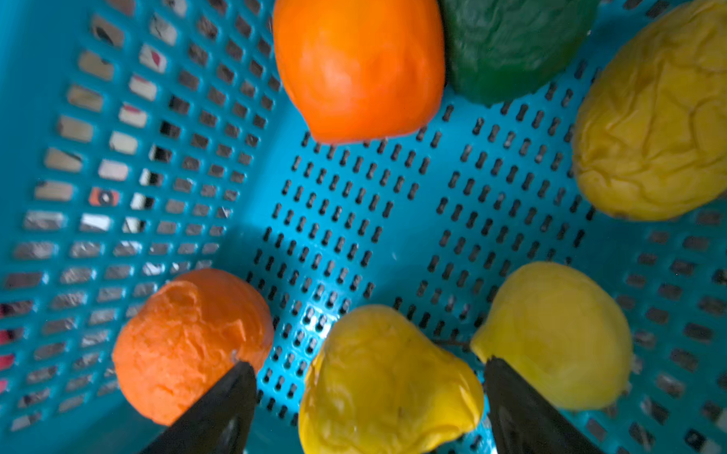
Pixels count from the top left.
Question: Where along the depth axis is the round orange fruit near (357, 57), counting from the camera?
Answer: About 0.09 metres.

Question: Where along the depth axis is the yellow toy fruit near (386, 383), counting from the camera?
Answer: About 0.10 metres.

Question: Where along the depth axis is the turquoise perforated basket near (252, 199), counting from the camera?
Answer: About 0.17 metres.

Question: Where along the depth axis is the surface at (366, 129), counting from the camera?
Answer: About 0.11 metres.

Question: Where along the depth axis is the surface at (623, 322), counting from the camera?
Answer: About 0.10 metres.

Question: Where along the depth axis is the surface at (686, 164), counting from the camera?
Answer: About 0.09 metres.

